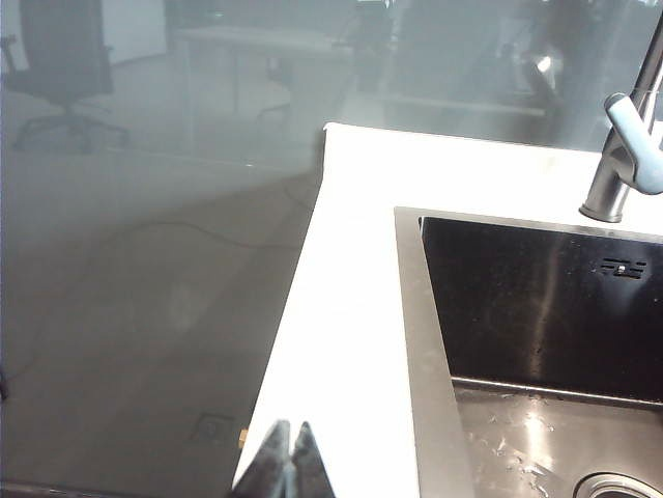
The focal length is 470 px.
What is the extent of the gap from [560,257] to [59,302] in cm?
71.9

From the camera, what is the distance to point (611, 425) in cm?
53.3

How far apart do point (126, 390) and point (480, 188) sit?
67.3 cm

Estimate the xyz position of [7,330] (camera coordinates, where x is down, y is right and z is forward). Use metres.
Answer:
(0.131, -0.545, 0.772)

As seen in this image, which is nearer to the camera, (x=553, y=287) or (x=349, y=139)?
(x=553, y=287)

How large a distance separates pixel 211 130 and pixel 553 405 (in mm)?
537

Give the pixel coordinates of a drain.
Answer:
[622, 486]

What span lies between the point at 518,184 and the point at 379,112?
0.659 ft

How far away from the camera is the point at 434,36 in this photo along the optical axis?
55.0cm

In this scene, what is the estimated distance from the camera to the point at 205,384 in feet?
2.646

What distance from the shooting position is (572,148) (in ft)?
1.961

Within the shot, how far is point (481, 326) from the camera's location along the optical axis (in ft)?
1.746

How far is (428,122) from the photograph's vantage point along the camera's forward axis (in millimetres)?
595

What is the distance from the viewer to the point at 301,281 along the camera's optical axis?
0.334 metres

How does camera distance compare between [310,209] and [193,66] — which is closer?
[193,66]

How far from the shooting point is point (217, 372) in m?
0.794

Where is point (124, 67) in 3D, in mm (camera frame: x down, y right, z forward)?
(-223, -264, 579)

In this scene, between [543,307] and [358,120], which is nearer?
[543,307]
